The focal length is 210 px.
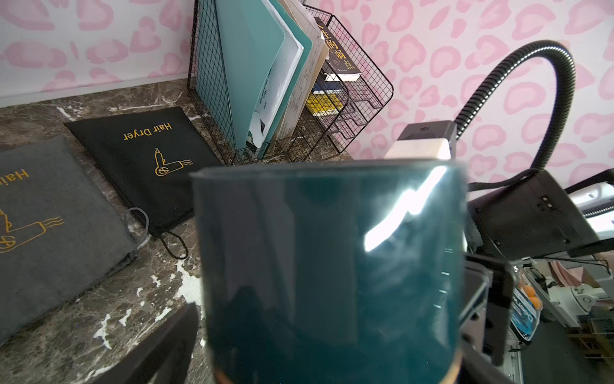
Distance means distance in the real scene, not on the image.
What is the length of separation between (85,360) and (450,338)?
1.413 feet

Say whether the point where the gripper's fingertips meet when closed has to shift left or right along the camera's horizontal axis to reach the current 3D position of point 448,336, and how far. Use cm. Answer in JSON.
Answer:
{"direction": "right", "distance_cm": 3.9}

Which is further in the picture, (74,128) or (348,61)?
(348,61)

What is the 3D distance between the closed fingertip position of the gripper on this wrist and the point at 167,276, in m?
0.363

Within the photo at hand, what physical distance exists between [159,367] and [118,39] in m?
0.614

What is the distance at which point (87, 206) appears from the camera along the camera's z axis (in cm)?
35.1

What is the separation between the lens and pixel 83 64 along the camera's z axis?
437mm

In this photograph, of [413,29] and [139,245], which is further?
[413,29]

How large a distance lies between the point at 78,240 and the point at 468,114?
1.656 ft

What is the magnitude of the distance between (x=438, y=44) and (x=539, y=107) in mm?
277

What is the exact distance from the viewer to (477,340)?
0.361 feet

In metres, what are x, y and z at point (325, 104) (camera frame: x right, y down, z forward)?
(0.074, -0.236, 0.622)

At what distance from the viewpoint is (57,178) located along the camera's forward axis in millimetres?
345

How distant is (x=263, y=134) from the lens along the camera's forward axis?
47.8 cm

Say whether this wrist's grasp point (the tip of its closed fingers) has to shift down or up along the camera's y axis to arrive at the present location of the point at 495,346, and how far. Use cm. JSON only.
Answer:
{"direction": "down", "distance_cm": 3.3}

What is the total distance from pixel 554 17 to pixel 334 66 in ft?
1.502

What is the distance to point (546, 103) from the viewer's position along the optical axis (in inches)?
19.86

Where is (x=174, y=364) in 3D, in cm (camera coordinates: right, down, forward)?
(-4.6, 6.0, 7.9)

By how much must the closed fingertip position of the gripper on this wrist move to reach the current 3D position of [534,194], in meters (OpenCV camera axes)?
(0.182, -0.049, 0.071)

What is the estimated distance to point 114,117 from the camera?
418 mm

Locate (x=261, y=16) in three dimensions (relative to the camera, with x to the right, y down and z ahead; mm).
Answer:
(-55, -240, 315)

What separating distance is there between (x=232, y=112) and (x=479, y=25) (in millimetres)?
615

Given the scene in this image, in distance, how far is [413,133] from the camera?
0.140 meters

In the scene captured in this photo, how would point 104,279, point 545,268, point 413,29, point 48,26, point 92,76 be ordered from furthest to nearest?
point 545,268 → point 413,29 → point 92,76 → point 48,26 → point 104,279

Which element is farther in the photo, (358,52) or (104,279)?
(358,52)

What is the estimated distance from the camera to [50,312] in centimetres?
28.2

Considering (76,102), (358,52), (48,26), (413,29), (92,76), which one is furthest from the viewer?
(358,52)
